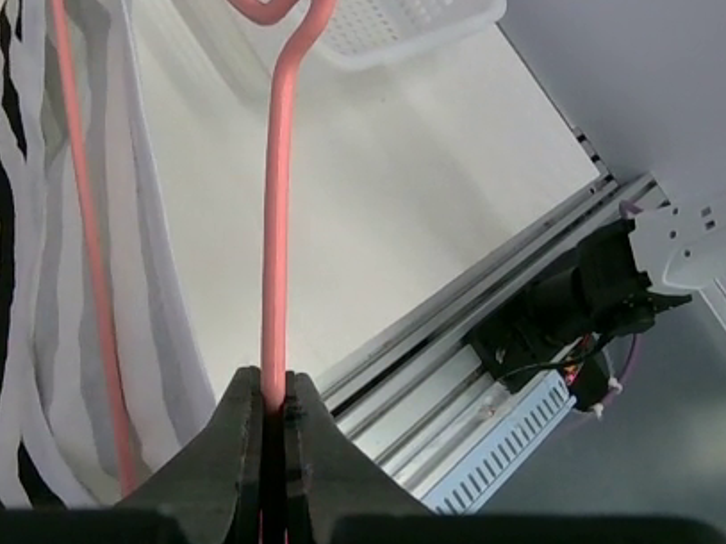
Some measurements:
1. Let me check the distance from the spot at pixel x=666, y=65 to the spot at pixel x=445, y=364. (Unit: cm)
47.6
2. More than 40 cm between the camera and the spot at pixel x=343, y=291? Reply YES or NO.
YES.
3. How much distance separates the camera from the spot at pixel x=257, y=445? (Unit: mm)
100
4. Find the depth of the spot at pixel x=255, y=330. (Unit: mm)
537
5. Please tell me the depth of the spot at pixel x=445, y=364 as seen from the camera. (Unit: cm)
62.1
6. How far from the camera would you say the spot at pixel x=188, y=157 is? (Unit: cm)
55.9
